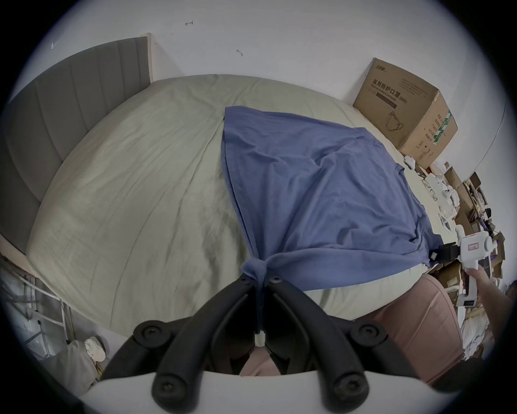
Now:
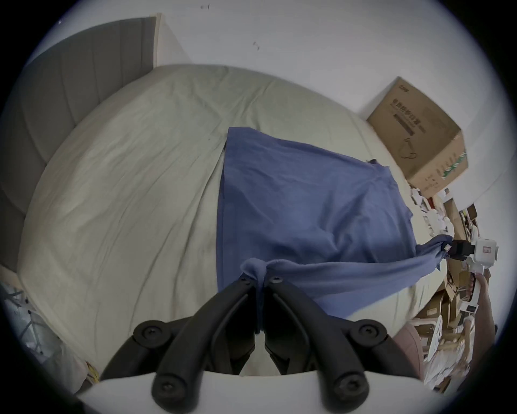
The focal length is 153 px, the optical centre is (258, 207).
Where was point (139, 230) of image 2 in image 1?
[152, 178]
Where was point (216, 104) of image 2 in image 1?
[211, 100]
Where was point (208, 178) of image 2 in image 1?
[208, 141]
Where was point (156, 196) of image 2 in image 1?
[168, 156]
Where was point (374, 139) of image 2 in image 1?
[360, 118]
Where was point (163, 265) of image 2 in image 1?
[171, 197]
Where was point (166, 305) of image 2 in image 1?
[169, 228]
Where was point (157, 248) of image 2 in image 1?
[167, 186]
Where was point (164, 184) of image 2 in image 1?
[174, 148]
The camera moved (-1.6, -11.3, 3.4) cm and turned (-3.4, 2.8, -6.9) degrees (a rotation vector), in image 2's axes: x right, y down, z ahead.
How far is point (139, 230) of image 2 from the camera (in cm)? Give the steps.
Same point in image 1: (152, 178)
Lens distortion: too large to triangulate
Estimated depth ≈ 16.5 cm
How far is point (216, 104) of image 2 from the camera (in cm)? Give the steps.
Same point in image 1: (211, 100)
Lens distortion: too large to triangulate
Estimated depth ≈ 34.6 cm
